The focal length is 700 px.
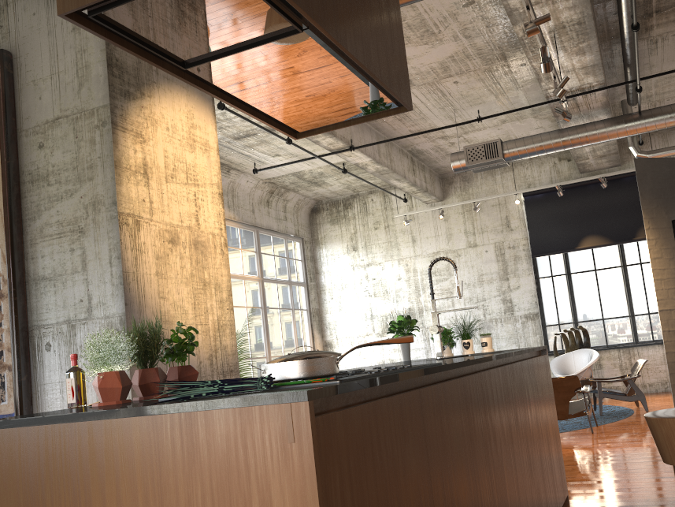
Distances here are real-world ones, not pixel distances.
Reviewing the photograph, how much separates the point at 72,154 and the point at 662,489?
5.48m

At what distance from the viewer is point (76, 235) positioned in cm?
556

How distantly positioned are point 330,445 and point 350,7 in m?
1.84

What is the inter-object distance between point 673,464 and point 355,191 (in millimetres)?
14280

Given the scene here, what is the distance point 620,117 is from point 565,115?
3601mm

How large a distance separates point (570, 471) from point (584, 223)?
882 cm

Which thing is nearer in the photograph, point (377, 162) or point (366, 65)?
point (366, 65)

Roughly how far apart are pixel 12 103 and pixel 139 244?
1675 mm

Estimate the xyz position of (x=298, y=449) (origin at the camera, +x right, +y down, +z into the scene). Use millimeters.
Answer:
(-95, 482, 1709)

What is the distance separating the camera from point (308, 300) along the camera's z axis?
16698 millimetres

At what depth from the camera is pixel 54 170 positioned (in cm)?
572

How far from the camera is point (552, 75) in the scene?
268 inches

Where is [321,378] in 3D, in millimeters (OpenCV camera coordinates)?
(-52, 412, 2297)

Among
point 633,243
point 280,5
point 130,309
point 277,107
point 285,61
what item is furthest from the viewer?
point 633,243

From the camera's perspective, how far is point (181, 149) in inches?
249

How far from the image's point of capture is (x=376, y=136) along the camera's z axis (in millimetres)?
12365

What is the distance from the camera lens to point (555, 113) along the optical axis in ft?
34.9

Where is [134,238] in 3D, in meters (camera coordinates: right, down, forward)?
(-1.60, -0.12, 5.53)

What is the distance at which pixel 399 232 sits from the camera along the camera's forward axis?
16.3 meters

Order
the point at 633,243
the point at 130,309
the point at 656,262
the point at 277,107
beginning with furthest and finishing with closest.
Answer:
the point at 633,243 > the point at 656,262 > the point at 130,309 > the point at 277,107

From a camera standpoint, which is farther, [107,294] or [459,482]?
[107,294]

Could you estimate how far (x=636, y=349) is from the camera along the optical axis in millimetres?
13990

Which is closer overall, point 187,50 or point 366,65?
point 187,50
